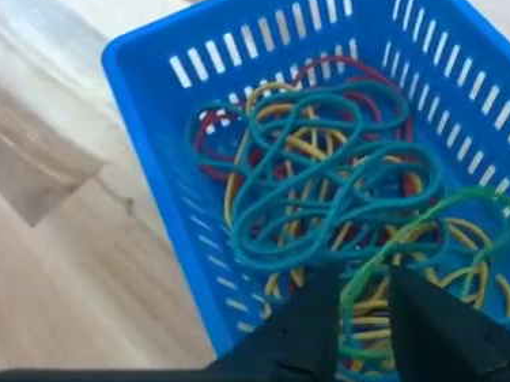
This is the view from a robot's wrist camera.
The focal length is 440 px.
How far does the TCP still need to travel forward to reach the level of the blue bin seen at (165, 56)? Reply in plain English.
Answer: It's 6.8 centimeters.
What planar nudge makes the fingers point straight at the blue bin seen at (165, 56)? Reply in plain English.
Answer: The offset is 6.6 centimeters to the left and 5.0 centimeters up.
